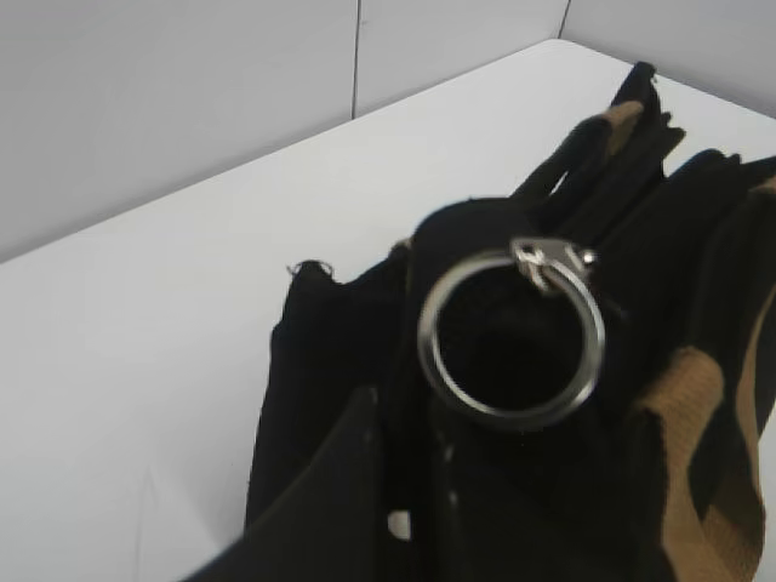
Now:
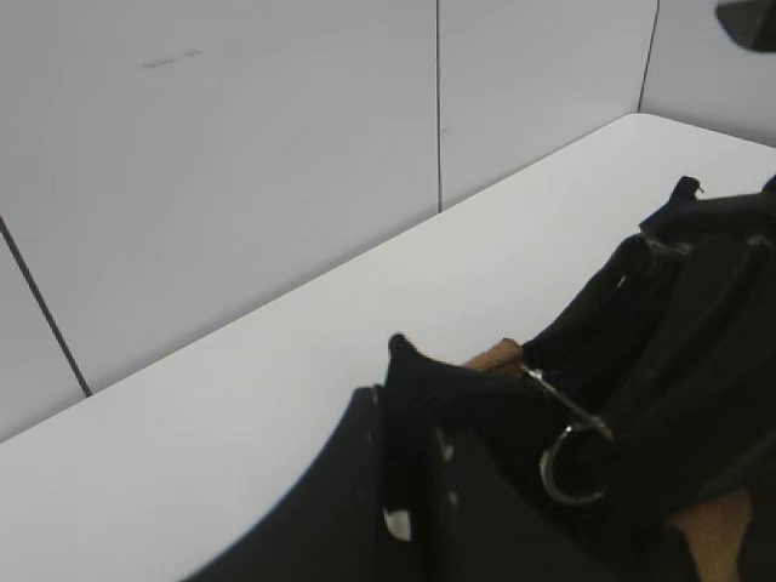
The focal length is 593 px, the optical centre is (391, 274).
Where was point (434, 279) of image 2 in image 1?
[347, 188]
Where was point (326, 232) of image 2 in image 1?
[224, 124]
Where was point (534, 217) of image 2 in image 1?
[454, 132]
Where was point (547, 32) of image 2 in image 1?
out of view
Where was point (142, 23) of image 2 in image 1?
out of view
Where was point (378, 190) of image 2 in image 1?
[287, 83]
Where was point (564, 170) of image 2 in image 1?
[485, 87]
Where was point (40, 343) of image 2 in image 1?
out of view
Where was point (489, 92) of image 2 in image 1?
out of view
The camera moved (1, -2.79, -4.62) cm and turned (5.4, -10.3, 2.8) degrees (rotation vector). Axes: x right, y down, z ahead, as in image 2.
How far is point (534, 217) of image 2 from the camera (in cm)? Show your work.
Match in image 1: (454, 132)
Lens distortion: small
Corrected for the turn = (454, 132) rotated by (-5.4, 10.3, -2.8) degrees = (557, 181)
Disparity in y = 181 - 217 = -36 px
Pixels from centre = 181 - 274 = -93 px
Depth = (focal length * move down - pixels from centre * move ahead) / disparity = (593 * (-2.79) - (-93) * (-4.62)) / (-36) = (-1654.47 - 429.66) / (-36) = -2084.13 / (-36) = 57.9 cm
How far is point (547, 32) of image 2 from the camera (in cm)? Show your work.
Match in image 1: out of view, so can't triangulate
Depth: about 58.3 cm
